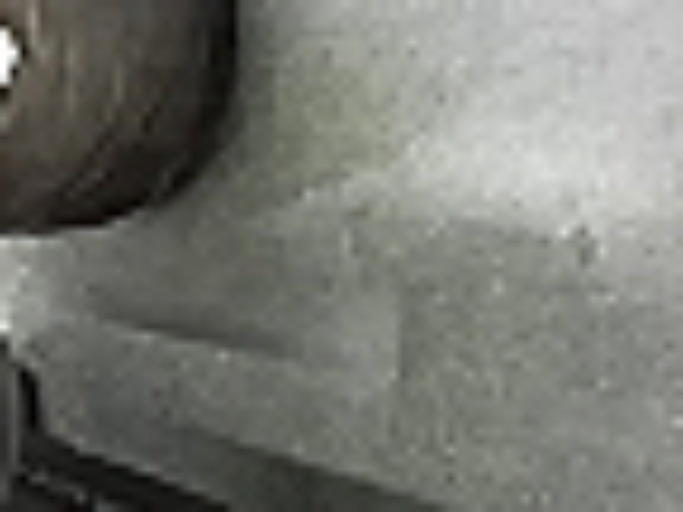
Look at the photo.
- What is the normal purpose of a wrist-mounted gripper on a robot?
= Grasping and moving objects
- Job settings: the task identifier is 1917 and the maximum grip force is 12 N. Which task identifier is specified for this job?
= 1917
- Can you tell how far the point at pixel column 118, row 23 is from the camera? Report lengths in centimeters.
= 47.1
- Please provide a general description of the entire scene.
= The view is blurry and shows a mostly empty, speckled grey surface that is brighter toward the upper right. A dark, rounded object occupies the upper left corner, and black parts are visible at the lower left. Soft shadows fall across the surface.
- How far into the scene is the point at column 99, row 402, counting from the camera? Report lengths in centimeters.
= 67.4
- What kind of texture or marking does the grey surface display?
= Fine light and dark speckles
